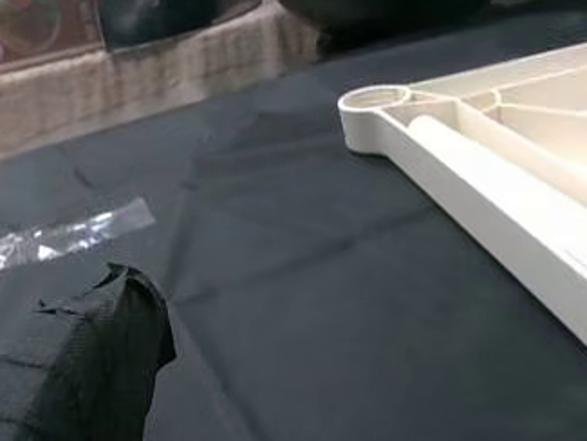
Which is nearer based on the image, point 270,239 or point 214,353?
point 214,353

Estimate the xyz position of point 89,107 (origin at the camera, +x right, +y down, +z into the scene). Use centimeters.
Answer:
(-27.5, -15.4, 102.9)

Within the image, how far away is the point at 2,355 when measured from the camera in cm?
8.0

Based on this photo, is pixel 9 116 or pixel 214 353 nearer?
pixel 214 353

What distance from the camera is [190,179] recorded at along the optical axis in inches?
21.31

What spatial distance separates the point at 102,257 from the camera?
0.452 meters

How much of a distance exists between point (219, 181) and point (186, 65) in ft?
1.904

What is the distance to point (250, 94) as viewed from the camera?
713mm

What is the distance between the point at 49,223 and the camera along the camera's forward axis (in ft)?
1.686

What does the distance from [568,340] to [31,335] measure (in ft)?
0.867

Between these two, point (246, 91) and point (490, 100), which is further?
point (246, 91)

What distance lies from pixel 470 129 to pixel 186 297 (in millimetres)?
212

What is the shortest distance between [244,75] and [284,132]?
53.8 centimetres

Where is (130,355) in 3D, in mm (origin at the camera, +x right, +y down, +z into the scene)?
(-20, 17, 94)

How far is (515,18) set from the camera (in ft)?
2.572

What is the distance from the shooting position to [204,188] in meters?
0.518

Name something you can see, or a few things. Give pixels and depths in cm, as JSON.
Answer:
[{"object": "tabletop", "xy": [479, 210], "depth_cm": 37.0}]

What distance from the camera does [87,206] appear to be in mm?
529
